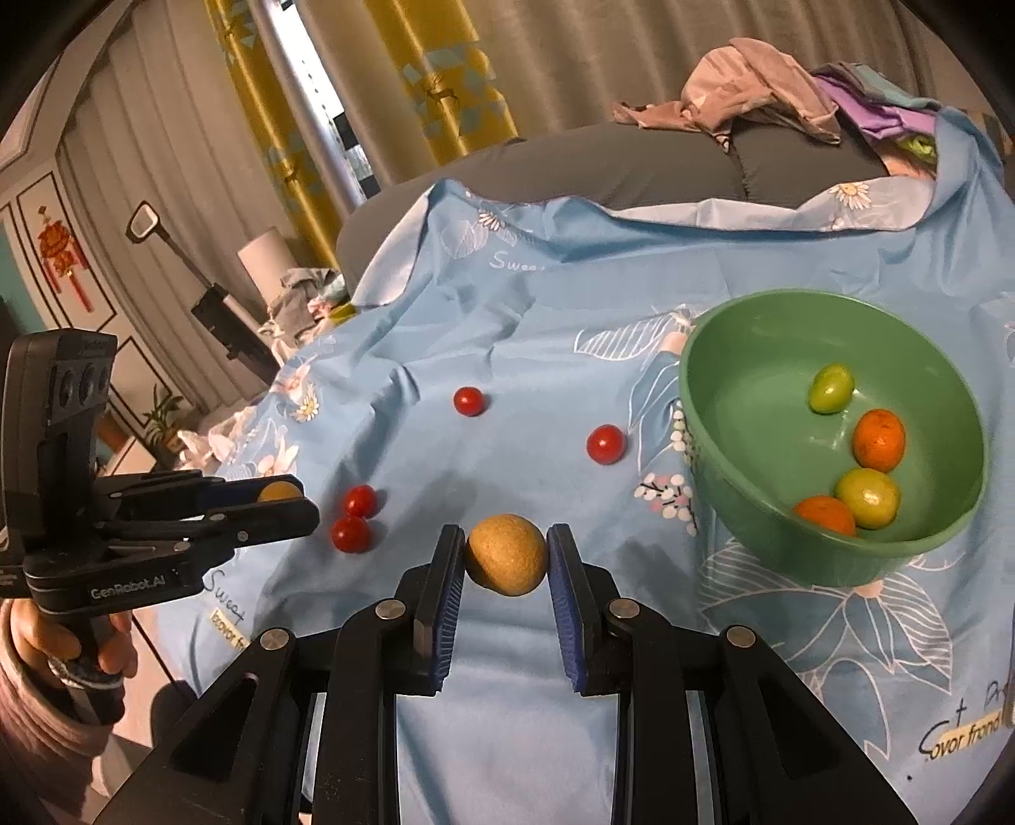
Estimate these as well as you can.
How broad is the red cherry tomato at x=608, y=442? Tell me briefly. 2.7 centimetres
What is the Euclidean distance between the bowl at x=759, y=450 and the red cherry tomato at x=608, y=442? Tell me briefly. Straight line: 10.7 centimetres.
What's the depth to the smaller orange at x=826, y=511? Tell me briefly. Around 14.4 centimetres.
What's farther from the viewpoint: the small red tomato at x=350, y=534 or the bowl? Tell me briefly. the small red tomato
